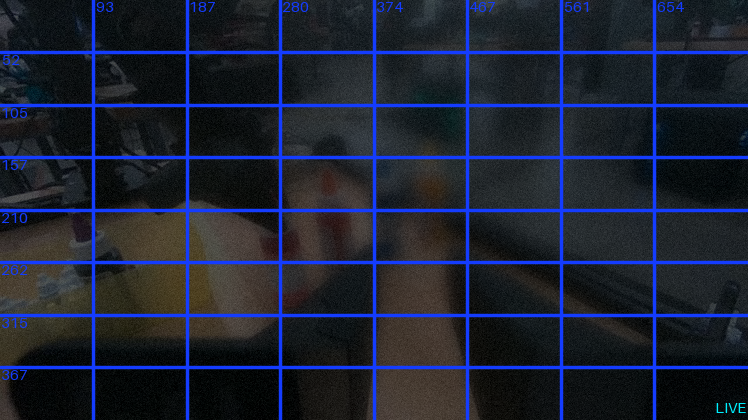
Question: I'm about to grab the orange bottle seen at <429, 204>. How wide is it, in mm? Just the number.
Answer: 34

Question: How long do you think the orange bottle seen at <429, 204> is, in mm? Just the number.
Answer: 122

